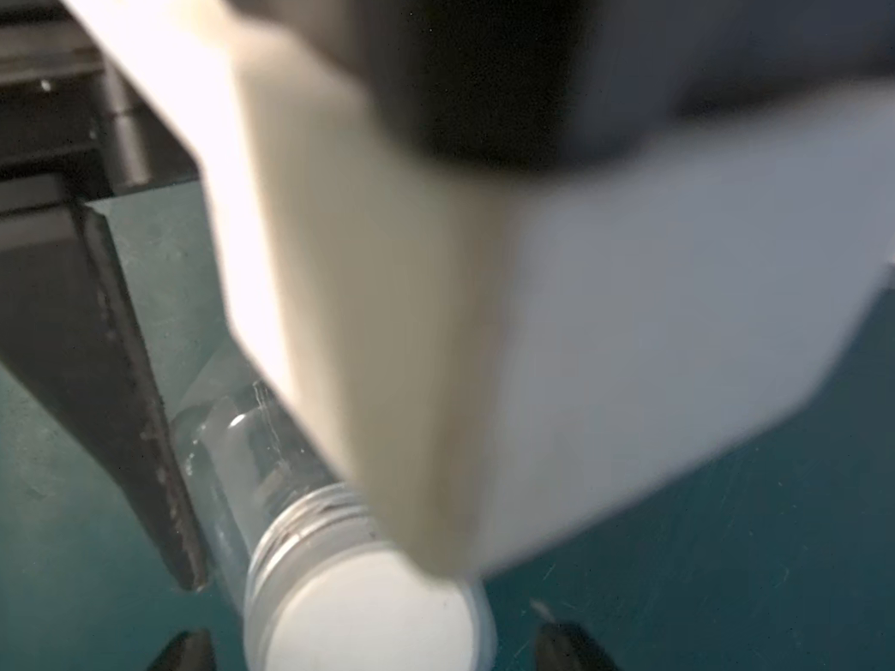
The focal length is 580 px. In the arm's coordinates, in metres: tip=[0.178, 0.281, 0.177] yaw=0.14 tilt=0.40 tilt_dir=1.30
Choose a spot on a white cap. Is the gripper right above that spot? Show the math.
White cap: pixel (373, 639)
Where the gripper would land: (369, 665)
Error right in the picture ≈ 0.000 m
Error up in the picture ≈ 0.006 m
Picture right, in the arm's axes = (cos(yaw), sin(yaw)) = (cos(0.14), sin(0.14)) = (0.990, 0.140)
Picture up, in the arm's axes = (-sin(yaw), cos(yaw)) = (-0.140, 0.990)
Move = error right × picture right + error up × picture up = 0.000 × (0.990, 0.140) + 0.006 × (-0.140, 0.990) = (-0.001, 0.006) m
Target = tip + move = (0.178, 0.281) + (-0.001, 0.006) = (0.177, 0.287) m
Length of the move = √((-0.001)² + 0.006²) = 0.006 m
Lined up (within 0.02 m)? 0.006 < 0.02, so yes
